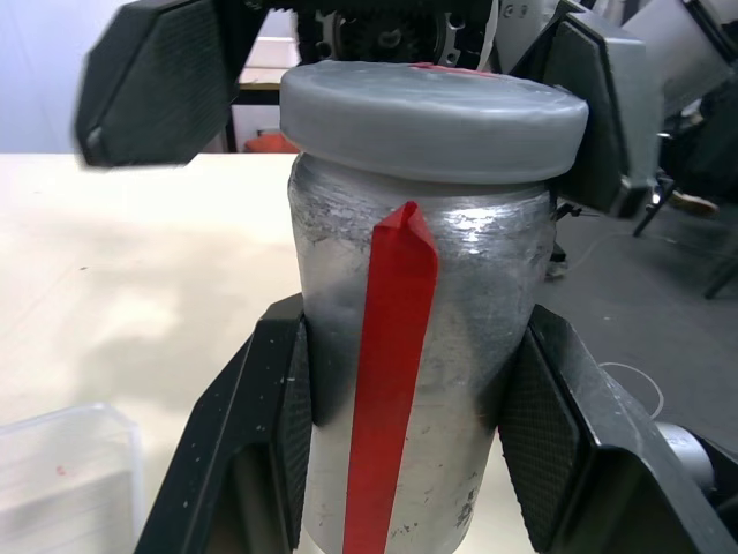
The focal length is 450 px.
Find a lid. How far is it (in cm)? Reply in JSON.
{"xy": [432, 115], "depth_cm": 5.6}
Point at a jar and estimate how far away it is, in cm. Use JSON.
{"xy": [409, 382], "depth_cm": 7.0}
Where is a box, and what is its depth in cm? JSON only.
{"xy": [63, 478], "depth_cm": 23.5}
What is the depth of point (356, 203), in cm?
6.3
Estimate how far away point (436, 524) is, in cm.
8.9
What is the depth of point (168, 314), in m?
0.35
